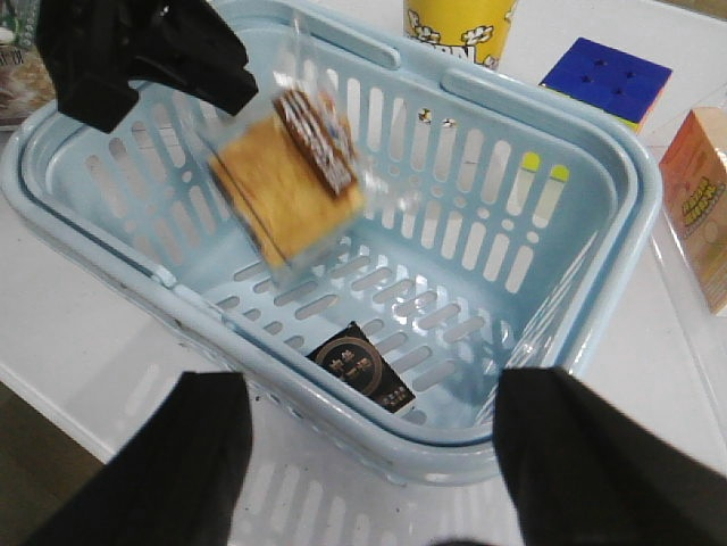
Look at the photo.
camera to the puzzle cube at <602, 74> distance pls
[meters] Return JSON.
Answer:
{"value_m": 0.491}
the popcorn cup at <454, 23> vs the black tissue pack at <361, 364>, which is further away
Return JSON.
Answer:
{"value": "popcorn cup"}
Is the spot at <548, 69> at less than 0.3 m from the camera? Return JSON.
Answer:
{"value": false}
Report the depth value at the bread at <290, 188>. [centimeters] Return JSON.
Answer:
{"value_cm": 36.7}
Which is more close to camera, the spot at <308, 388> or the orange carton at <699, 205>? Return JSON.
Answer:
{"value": "spot at <308, 388>"}
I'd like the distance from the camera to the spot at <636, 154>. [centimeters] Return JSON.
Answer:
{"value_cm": 30.1}
